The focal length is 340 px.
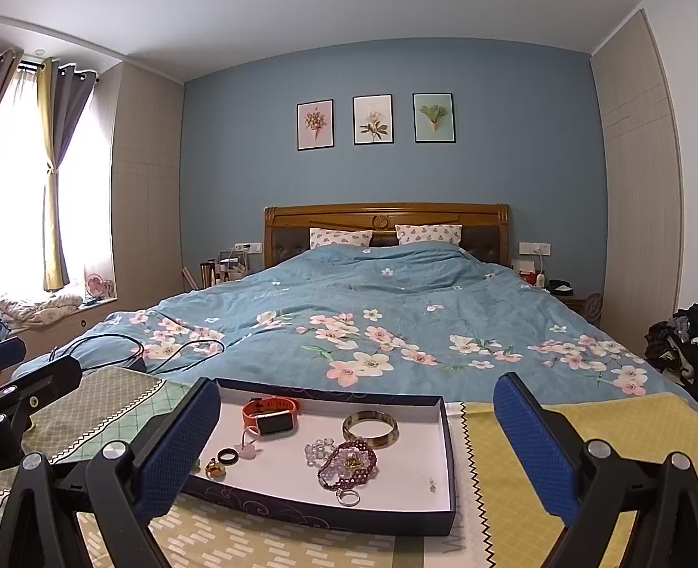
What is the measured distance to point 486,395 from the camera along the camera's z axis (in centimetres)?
56.1

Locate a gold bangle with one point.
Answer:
(370, 428)

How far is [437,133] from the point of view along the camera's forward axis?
2.25m

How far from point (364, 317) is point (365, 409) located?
62.5 centimetres

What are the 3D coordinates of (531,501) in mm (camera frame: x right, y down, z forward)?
(160, 192, 221)

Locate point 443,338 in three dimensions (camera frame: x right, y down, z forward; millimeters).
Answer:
(272, 157, 945)

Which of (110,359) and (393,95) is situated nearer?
(110,359)

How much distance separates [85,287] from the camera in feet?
6.87

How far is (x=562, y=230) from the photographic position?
2.15 m

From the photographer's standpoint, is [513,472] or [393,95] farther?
[393,95]

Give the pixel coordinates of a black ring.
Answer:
(228,454)

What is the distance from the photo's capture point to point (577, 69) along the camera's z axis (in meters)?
1.86

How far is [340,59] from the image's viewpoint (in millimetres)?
2305

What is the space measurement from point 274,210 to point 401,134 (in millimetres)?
1142

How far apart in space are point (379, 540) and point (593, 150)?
2843 mm

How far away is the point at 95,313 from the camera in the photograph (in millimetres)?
1939

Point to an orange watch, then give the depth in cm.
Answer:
(271, 414), 35.3 cm

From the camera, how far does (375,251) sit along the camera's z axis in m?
2.14

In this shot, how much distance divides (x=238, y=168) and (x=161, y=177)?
72.1 centimetres

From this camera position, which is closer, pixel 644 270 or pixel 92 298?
pixel 644 270
